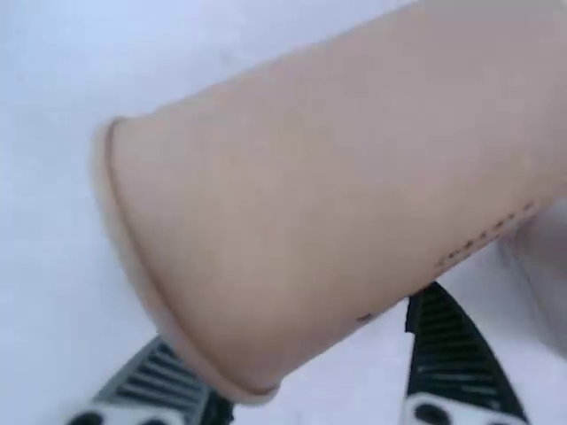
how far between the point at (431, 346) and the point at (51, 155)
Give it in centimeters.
about 14.0cm
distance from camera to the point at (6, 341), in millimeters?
about 162mm
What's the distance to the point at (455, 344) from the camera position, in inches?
about 3.6in
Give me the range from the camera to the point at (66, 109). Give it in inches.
about 5.6in
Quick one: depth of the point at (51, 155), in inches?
about 5.8in
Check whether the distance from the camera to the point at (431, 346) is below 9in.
yep
